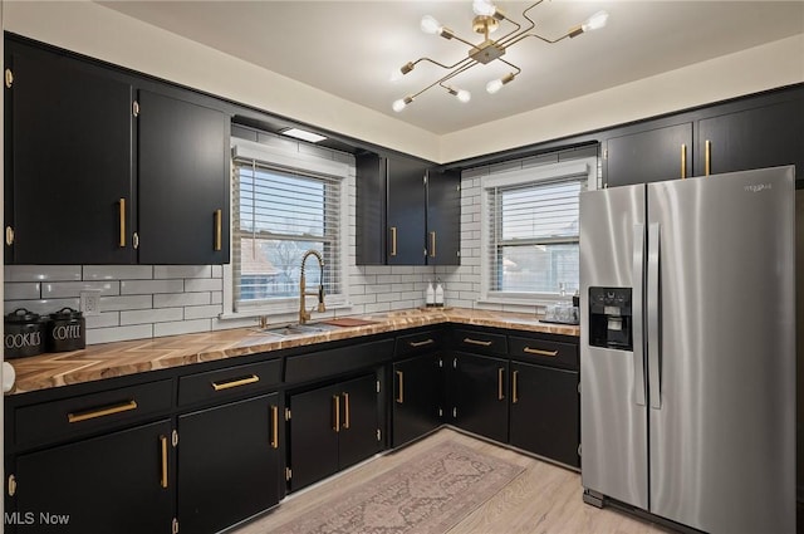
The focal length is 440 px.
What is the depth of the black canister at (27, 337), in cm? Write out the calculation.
Edge pixels: (23, 308), (23, 357)
Real size ~ 22.0 cm
Size in pixels = 357 - 308 = 49 px
Depth = focal length * real size / size in pixels = 440 * 22.0 / 49 = 197.6 cm
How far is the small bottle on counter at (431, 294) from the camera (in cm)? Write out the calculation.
Edge pixels: (430, 281), (432, 307)
Real size ~ 24.1 cm
Size in pixels = sqrt((432 - 430)**2 + (307 - 281)**2) = 26 px
Depth = focal length * real size / size in pixels = 440 * 24.1 / 26 = 407.8 cm
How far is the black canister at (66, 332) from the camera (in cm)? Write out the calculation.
Edge pixels: (66, 307), (66, 351)
Real size ~ 21.0 cm
Size in pixels = 351 - 307 = 44 px
Depth = focal length * real size / size in pixels = 440 * 21.0 / 44 = 210.0 cm
